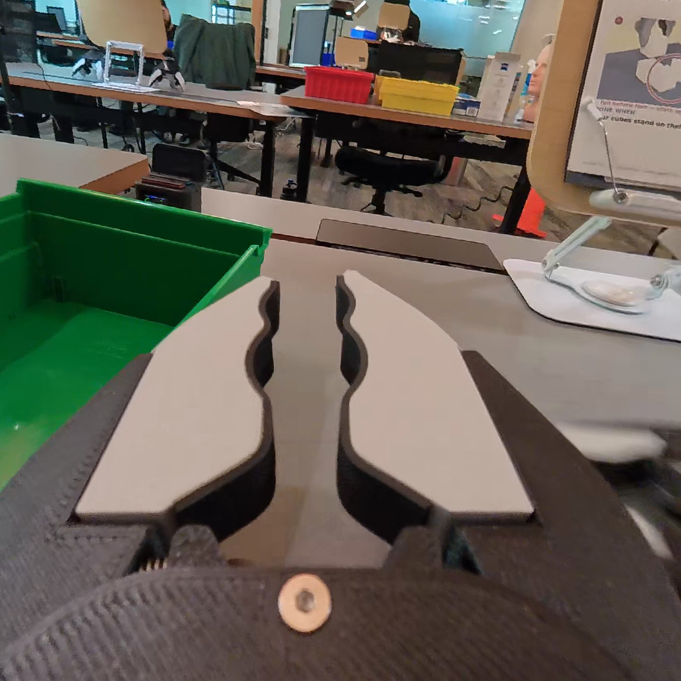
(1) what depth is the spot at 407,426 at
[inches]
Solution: I'd say 3.1 inches.
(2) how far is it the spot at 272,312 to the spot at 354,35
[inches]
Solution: Just about 219.0 inches.
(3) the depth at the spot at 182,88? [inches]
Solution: I'd say 70.0 inches.
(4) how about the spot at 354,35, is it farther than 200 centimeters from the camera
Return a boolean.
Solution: true
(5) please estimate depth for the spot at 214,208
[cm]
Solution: The camera is 62.6 centimeters from the spot at 214,208.
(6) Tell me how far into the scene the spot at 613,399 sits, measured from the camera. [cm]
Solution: It's about 38.4 centimeters away.
